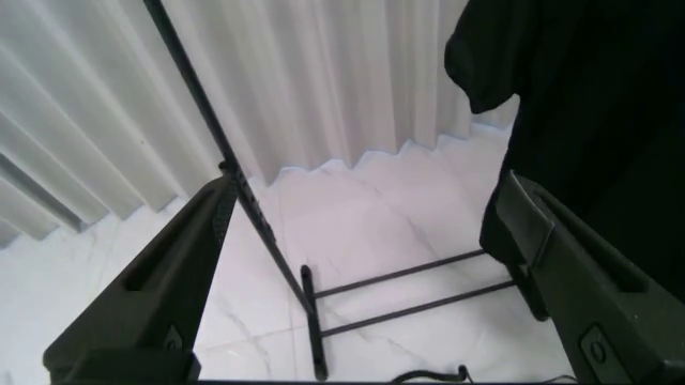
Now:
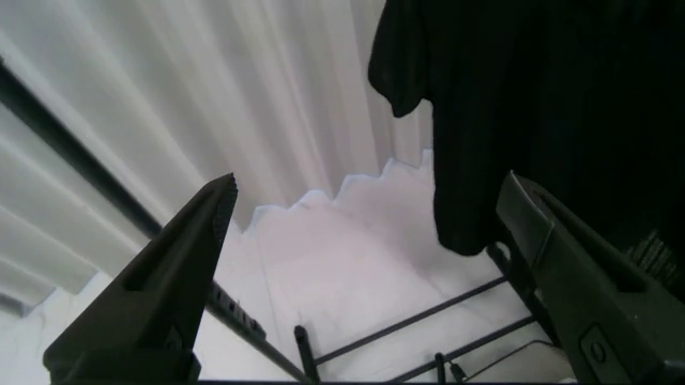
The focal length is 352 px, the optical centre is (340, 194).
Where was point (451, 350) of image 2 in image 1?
[435, 300]
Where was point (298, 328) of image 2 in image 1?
[304, 267]
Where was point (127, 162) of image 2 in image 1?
[183, 107]
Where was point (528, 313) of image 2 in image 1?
[509, 279]
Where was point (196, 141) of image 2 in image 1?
[240, 98]
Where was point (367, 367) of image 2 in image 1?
[360, 305]
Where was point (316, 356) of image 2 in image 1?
[316, 291]
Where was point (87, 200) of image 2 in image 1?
[145, 137]
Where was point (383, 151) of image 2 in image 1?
[402, 132]
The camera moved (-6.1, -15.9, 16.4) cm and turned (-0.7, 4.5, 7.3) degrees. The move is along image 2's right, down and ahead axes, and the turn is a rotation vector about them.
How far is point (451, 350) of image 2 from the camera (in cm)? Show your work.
Match in image 1: (435, 300)
Lens distortion: small
With the camera's turn undone = (435, 300) rotated by (0.7, -4.5, -7.3) degrees = (418, 282)
Disparity in y = 282 - 350 = -68 px
Pixels from centre = 282 - 194 = 88 px
Depth = (focal length * move down - pixels from centre * move ahead) / disparity = (352 * (-15.9) - 88 * 16.4) / (-68) = (-5596.8 - 1443.2) / (-68) = -7040 / (-68) = 103.5 cm
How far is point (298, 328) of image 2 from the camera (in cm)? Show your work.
Match in image 1: (304, 267)
Lens distortion: small
With the camera's turn undone = (304, 267) rotated by (0.7, -4.5, -7.3) degrees = (285, 269)
Disparity in y = 269 - 328 = -59 px
Pixels from centre = 269 - 194 = 75 px
Depth = (focal length * move down - pixels from centre * move ahead) / disparity = (352 * (-15.9) - 75 * 16.4) / (-59) = (-5596.8 - 1230) / (-59) = -6826.8 / (-59) = 115.7 cm
